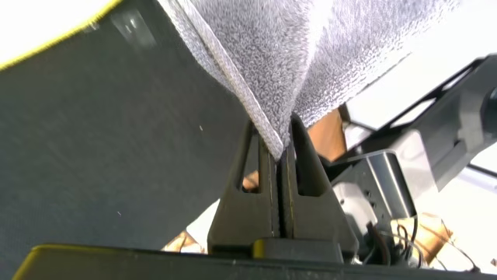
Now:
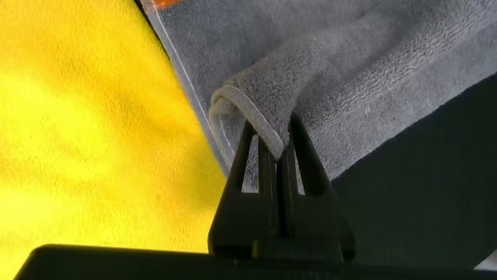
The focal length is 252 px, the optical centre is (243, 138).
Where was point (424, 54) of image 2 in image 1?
out of view
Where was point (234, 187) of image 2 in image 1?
on the gripper
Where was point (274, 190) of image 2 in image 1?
on the gripper
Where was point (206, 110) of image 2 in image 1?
out of view
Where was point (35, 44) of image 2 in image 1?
out of view
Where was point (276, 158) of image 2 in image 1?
on the gripper
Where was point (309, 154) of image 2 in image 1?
on the gripper
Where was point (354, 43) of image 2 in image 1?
out of view
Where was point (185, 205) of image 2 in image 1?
out of view
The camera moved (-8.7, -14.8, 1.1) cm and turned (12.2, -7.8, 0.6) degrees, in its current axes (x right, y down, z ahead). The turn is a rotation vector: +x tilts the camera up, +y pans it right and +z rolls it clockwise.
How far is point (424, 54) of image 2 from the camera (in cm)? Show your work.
Same point in image 1: out of view, so can't triangulate
Depth ≈ 18.6 cm
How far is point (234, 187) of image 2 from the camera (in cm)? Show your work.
Same point in image 1: it moves with the camera, so can't triangulate
Depth ≈ 8.9 cm
